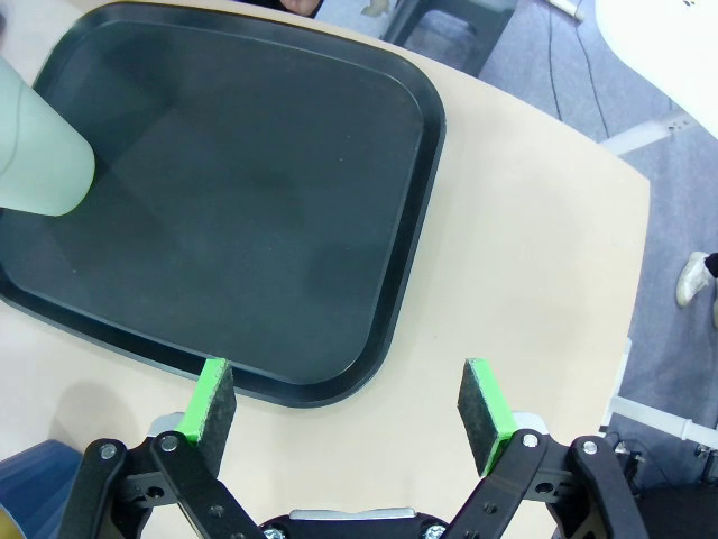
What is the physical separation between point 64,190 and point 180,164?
8.8 cm

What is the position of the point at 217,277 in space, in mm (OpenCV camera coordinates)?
(-98, -1, 267)

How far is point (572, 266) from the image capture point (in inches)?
12.33

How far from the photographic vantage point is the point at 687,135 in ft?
4.631

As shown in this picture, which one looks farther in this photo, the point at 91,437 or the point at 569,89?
the point at 569,89

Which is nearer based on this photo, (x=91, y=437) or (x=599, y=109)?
(x=91, y=437)

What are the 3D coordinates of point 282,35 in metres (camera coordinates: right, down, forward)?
(-0.060, -0.188, 0.270)

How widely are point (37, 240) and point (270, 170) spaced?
198 mm

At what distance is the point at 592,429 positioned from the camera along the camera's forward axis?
318mm

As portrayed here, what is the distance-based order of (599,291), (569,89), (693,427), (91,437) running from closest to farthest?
(91,437) < (599,291) < (693,427) < (569,89)

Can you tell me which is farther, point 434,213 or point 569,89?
point 569,89

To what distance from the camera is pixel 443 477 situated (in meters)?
0.293

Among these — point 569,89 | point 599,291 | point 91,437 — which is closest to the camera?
point 91,437

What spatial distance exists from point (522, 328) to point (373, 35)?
3.783 feet

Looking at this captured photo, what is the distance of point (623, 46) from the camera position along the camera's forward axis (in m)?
0.333

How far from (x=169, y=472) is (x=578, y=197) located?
35.3cm

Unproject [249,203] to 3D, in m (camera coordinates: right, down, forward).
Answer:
(-0.077, -0.052, 0.271)

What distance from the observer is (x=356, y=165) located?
0.926 ft

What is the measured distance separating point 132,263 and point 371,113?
0.205m

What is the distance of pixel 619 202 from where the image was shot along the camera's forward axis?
0.323m

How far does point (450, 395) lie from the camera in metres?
0.295

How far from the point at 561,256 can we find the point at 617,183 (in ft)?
0.343

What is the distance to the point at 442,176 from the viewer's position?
29.7 centimetres
